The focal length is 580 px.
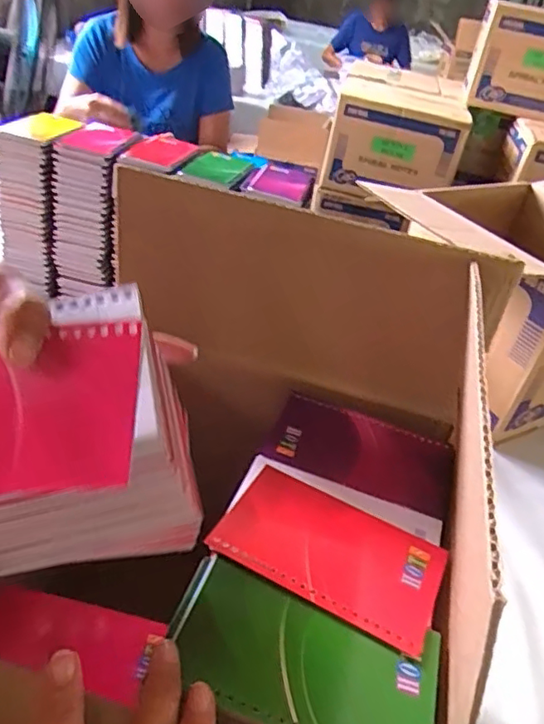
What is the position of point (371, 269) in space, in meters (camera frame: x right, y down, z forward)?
(0.073, -0.068, 0.427)

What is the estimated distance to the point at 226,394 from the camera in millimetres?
511

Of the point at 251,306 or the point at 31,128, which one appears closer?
the point at 251,306

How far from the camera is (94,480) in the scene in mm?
224

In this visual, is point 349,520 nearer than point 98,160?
Yes

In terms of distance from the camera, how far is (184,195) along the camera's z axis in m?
0.41

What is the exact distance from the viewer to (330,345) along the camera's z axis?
1.556 ft

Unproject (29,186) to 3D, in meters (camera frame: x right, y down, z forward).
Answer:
(-0.380, -0.275, 0.905)

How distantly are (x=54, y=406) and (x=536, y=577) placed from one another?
64.9cm

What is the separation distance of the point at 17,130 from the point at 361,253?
0.72 meters

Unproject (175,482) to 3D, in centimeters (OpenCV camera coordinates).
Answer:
(-4.6, 5.7, 27.2)

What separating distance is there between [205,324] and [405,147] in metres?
1.39

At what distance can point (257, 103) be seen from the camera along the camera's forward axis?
2.34 metres

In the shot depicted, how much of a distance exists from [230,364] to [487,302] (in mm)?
215

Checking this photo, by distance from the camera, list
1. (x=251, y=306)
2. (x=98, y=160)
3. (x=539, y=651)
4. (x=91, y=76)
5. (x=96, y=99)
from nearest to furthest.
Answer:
(x=251, y=306), (x=539, y=651), (x=98, y=160), (x=96, y=99), (x=91, y=76)

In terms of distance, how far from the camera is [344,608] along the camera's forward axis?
0.32m

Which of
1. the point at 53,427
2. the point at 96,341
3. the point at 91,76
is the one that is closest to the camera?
the point at 53,427

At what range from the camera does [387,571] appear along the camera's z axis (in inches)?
13.55

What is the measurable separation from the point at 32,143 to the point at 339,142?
3.514ft

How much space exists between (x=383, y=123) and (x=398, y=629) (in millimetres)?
1570

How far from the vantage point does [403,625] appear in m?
0.32

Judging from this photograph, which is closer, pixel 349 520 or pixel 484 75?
pixel 349 520

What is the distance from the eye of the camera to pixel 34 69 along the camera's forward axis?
6.465 ft
